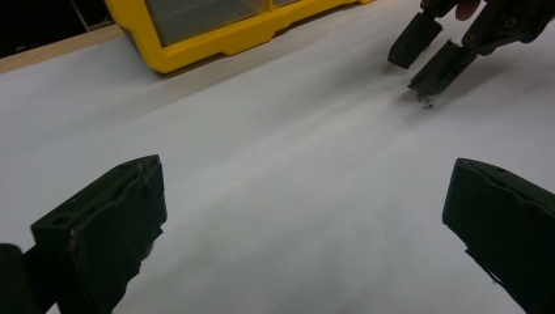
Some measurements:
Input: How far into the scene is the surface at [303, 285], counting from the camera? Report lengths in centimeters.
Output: 14.3 centimeters
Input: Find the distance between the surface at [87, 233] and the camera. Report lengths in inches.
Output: 2.3 inches
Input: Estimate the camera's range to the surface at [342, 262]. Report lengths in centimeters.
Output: 15.0 centimeters
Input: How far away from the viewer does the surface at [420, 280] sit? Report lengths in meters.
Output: 0.142 meters
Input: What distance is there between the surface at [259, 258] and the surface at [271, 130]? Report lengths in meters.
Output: 0.099 meters
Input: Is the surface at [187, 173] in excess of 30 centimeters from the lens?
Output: no
